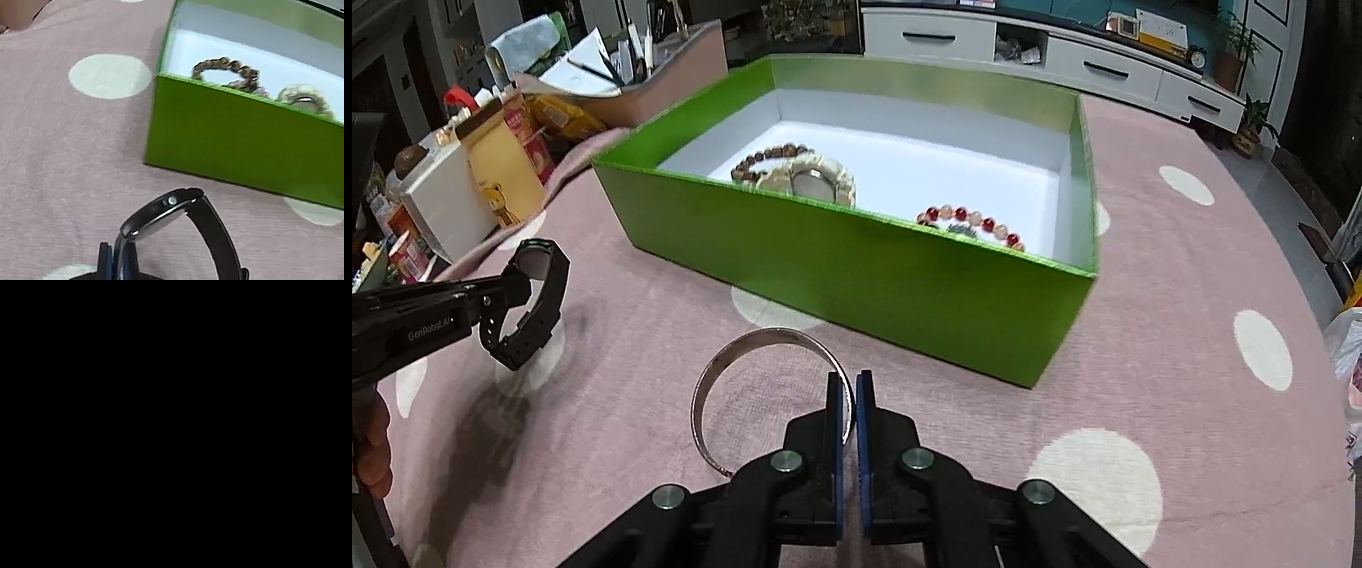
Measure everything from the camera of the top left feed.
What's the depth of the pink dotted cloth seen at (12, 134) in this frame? The estimated depth of the pink dotted cloth seen at (12, 134) from the camera is 20.7 cm.
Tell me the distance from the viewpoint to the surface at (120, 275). The distance between the lens and the surface at (120, 275) is 10.2 cm.
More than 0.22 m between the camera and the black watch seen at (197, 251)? Nope
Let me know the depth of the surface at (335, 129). The camera is separated from the surface at (335, 129) by 16.2 cm.
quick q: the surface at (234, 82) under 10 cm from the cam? Nope
